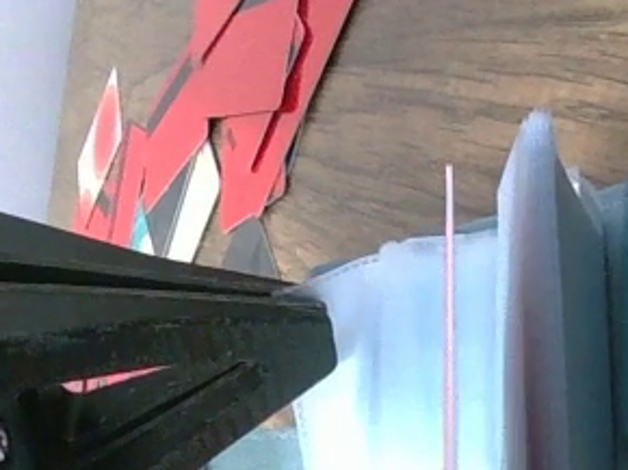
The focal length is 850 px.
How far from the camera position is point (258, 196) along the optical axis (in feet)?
0.931

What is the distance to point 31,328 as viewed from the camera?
5.57 inches

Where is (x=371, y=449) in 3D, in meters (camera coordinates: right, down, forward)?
(0.010, 0.038, 0.149)

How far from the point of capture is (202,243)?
1.088 feet

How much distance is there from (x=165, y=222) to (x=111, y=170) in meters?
0.124

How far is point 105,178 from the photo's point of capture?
1.615 ft

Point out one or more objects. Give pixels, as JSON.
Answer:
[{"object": "red card", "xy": [447, 375]}]

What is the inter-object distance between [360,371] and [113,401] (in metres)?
0.054

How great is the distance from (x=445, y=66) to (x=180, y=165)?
18.8 cm

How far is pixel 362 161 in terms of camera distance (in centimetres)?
22.4

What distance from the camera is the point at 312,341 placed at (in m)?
0.165

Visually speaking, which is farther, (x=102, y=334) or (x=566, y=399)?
(x=102, y=334)

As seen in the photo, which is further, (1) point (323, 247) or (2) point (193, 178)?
(2) point (193, 178)

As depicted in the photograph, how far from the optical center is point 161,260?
0.168 meters

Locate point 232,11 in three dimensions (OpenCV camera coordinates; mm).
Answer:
(-28, -80, 320)

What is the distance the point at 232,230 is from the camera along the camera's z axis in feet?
0.998

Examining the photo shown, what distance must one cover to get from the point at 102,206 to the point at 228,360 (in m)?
0.347

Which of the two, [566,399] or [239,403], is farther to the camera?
[239,403]
